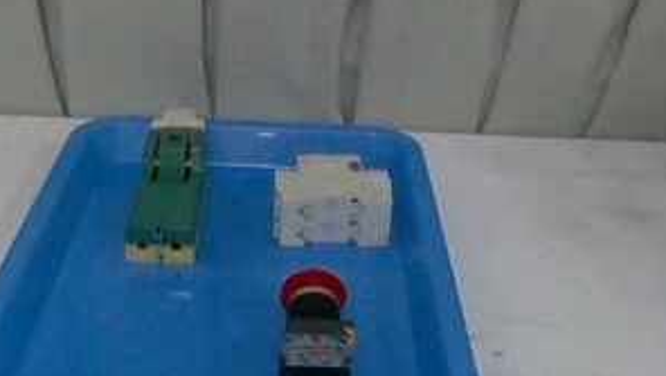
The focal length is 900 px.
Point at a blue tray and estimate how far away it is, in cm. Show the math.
Location: (113, 343)
Endpoints: (2, 265), (456, 289)
Size in the image = sqrt((456 - 2)^2 + (289 - 265)^2) = 455 px
Physical size ≈ 26.2 cm
Depth = focal length * physical size / size in the image = 900 * 26.2 / 455 = 51.8 cm
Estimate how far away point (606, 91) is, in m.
0.720
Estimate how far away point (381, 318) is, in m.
0.540
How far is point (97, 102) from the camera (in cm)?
73.8
